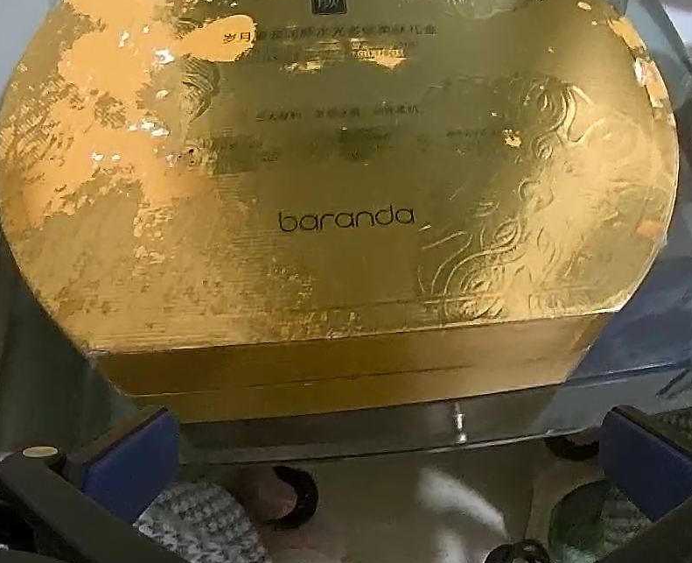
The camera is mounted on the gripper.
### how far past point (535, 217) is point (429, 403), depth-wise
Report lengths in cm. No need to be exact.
~6cm

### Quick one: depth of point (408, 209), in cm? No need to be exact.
~27cm

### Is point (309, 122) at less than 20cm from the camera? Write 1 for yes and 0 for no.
0

